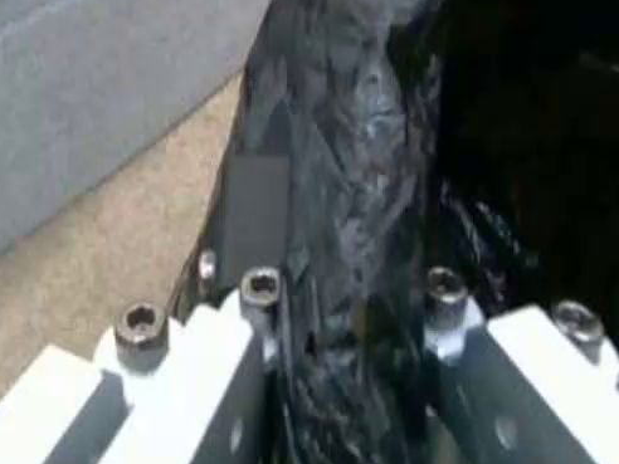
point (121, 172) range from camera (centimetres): 58
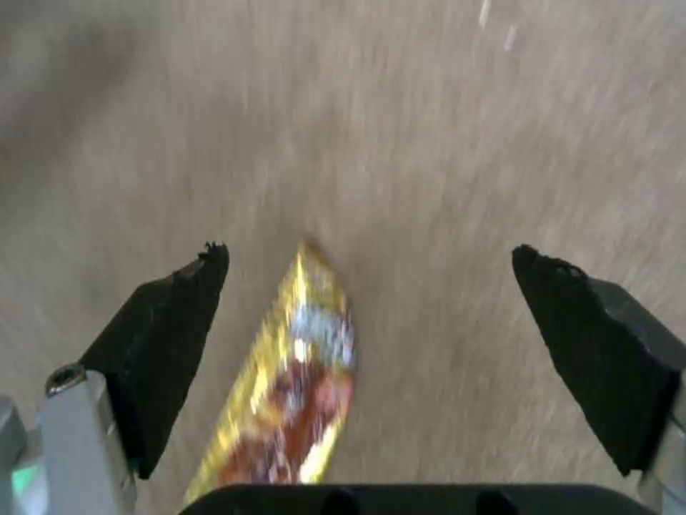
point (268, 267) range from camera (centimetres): 26
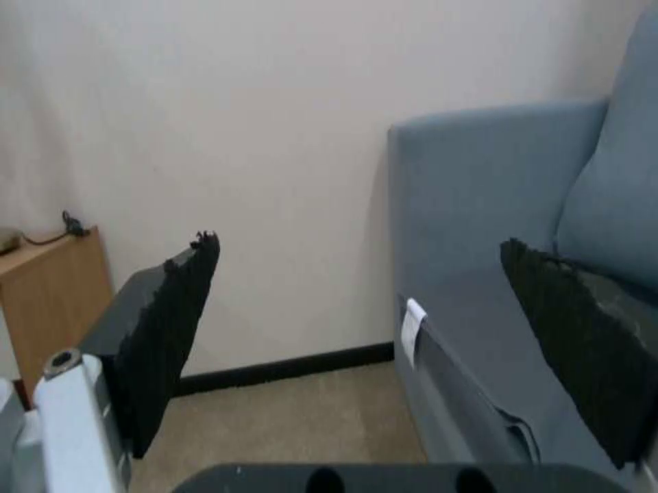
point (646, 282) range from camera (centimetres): 61
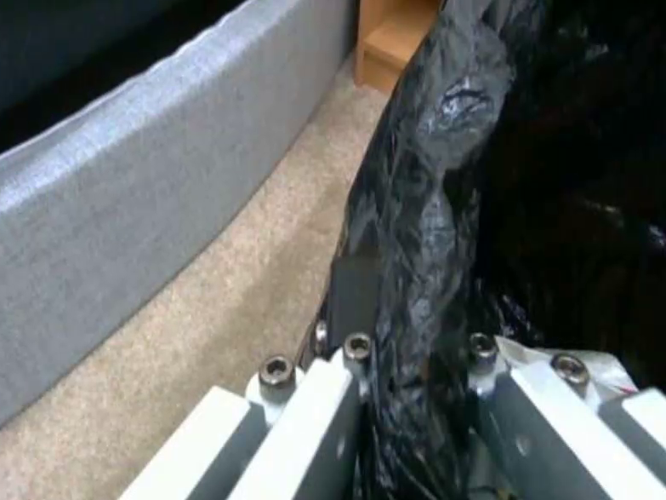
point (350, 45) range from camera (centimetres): 75
